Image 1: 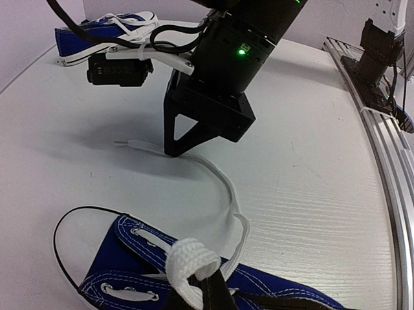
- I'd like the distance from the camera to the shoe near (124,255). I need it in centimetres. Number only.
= 14
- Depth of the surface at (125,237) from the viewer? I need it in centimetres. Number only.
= 14
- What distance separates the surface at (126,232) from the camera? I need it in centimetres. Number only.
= 14
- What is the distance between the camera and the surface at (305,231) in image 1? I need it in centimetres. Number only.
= 20
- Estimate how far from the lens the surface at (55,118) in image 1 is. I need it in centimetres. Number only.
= 28
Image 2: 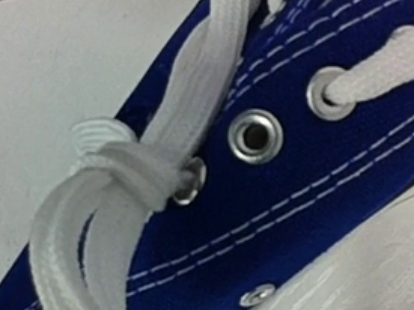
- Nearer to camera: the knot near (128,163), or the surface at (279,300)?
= knot near (128,163)
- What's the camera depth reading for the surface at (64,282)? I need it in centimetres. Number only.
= 8
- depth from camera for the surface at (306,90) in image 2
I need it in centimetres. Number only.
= 9
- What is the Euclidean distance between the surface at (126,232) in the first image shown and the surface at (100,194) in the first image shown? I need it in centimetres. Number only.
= 9
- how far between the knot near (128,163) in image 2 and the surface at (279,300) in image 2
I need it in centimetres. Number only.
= 8
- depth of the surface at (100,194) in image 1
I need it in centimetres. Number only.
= 21
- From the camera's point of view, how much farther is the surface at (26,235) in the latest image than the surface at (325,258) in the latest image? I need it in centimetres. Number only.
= 8
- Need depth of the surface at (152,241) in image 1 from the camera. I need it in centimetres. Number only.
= 14
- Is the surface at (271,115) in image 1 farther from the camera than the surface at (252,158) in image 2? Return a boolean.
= True
